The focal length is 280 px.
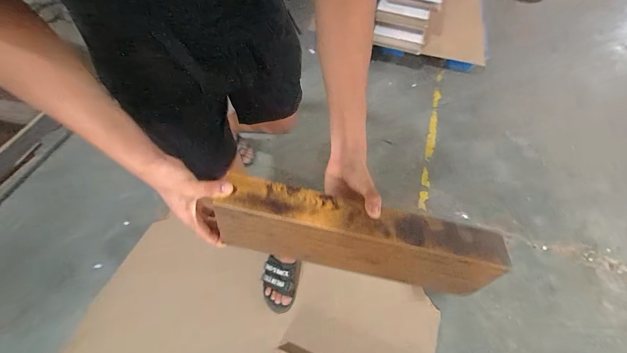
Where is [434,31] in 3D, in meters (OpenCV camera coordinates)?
(0.895, -1.073, 2.059)

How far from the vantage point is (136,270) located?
107.9 cm

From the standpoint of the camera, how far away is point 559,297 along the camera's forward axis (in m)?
1.191

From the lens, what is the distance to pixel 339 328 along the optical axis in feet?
3.481

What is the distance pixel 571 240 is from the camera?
1326 mm

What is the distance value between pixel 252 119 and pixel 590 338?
4.977 feet

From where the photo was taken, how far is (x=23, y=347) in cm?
107.5

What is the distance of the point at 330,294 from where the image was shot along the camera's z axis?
3.702ft

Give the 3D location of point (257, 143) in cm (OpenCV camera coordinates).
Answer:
(-30.1, -17.5, 148.6)

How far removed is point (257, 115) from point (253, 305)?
3.298ft

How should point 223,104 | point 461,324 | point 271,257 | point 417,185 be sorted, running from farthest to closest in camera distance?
point 417,185 > point 461,324 > point 271,257 > point 223,104

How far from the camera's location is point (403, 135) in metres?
1.602

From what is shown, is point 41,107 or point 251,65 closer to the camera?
point 41,107

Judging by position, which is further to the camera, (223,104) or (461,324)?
(461,324)

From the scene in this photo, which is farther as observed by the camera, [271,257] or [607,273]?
[607,273]

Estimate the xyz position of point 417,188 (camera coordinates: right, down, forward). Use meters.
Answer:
(0.521, 0.060, 1.390)

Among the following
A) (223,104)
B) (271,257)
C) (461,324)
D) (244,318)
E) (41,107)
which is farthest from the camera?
(244,318)

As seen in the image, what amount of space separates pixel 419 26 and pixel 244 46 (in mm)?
1429

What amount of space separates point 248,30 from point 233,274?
43.38 inches

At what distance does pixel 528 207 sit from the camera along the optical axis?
1468 mm

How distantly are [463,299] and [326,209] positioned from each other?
1088mm

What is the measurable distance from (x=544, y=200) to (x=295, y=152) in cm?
135.8

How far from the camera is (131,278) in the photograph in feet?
3.431
